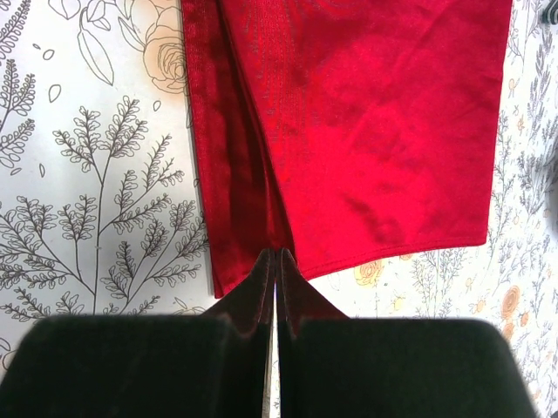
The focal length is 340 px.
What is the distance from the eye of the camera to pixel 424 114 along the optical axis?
0.761 ft

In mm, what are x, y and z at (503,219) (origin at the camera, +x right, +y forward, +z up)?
(215, 326, -6)

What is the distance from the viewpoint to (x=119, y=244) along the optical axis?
148mm

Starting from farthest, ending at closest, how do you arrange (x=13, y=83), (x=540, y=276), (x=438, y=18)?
(x=540, y=276) → (x=438, y=18) → (x=13, y=83)

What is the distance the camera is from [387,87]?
0.687 feet

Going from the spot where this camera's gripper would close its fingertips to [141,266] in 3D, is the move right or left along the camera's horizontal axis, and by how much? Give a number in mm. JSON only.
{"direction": "left", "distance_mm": 61}

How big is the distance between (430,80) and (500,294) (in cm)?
25.3

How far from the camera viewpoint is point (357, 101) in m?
0.200

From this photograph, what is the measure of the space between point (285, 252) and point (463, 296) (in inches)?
9.84

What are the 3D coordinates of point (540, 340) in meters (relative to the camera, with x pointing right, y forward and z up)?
(0.339, 0.441, -0.166)

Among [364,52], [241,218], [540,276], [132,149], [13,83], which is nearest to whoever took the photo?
[13,83]

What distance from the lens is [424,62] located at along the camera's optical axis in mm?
222

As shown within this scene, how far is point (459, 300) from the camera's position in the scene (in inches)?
12.23

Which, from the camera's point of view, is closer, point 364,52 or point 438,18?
point 364,52

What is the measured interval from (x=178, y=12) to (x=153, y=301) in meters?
0.129

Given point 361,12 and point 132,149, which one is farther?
point 361,12

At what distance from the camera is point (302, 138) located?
0.185m

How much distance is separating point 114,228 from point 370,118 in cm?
15.3

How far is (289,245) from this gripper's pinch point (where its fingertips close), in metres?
0.040

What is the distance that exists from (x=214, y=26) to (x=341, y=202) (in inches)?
4.58

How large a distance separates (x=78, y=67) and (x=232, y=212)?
3.44 inches

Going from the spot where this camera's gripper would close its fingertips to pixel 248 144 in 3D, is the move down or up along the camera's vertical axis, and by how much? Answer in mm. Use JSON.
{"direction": "up", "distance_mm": 53}

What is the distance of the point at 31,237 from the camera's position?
13.1 centimetres

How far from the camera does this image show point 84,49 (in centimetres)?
12.8

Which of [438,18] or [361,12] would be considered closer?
[361,12]

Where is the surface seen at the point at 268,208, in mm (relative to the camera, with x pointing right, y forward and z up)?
(-5, 178, 2)

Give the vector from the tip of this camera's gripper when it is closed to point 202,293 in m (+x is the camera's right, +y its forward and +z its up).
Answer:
(-0.037, 0.024, -0.022)
